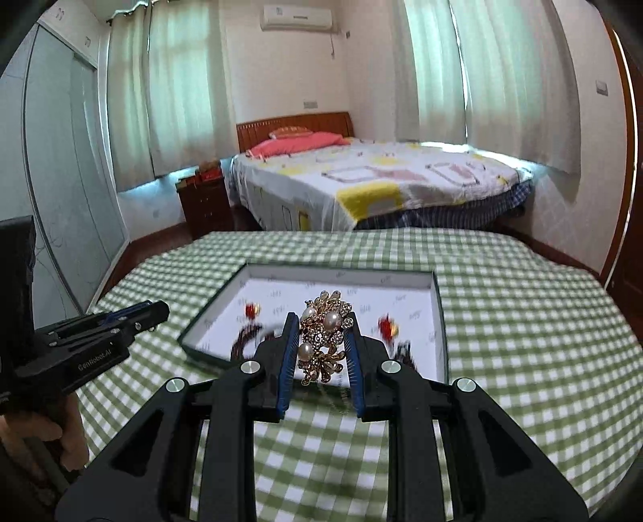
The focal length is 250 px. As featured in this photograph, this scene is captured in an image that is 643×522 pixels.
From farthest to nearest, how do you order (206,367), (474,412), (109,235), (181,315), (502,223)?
(109,235) → (502,223) → (181,315) → (206,367) → (474,412)

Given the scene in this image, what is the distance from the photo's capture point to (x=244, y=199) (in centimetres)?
192.9

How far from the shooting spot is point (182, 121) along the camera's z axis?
6.143ft

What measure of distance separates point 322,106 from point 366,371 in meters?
3.059

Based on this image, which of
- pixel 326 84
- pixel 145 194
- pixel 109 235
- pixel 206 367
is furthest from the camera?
pixel 326 84

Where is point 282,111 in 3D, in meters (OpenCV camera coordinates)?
(-0.433, -1.624, 2.368)

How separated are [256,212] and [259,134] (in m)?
1.207

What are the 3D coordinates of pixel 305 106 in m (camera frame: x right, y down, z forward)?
(-0.192, -1.742, 2.447)

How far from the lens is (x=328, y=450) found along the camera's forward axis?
18.2 cm

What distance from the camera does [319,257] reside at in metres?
0.497

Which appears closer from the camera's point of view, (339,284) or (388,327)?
(388,327)

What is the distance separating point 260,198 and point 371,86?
1.876 metres

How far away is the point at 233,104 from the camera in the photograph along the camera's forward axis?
2.107 meters

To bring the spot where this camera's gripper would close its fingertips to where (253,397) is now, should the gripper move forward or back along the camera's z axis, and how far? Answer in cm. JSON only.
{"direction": "back", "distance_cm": 6.4}

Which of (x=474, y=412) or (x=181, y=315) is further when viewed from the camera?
(x=181, y=315)

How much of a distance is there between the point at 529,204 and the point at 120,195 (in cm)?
355.4

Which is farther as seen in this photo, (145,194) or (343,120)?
(343,120)

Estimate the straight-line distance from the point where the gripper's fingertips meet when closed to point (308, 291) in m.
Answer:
0.277

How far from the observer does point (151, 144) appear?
1759 millimetres

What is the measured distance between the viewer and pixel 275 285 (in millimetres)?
428

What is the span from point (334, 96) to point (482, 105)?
1.881 m

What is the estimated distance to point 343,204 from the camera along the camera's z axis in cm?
65.0

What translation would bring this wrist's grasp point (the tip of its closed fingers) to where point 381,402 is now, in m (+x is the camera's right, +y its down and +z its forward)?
(0.017, 0.006, -0.066)

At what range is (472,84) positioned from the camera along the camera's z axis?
1154 mm

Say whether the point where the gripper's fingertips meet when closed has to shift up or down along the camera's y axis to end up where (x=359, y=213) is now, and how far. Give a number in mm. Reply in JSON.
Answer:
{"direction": "up", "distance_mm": 165}

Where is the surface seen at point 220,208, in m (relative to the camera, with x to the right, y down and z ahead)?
(-0.941, -0.468, 2.133)

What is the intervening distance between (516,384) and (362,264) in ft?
1.071
